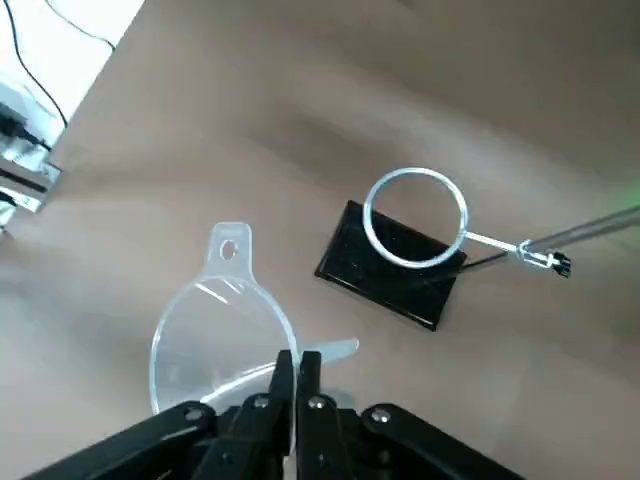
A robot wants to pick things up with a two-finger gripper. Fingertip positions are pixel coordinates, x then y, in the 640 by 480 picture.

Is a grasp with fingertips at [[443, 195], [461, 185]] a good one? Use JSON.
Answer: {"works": true}

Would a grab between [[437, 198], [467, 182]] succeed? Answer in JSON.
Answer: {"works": true}

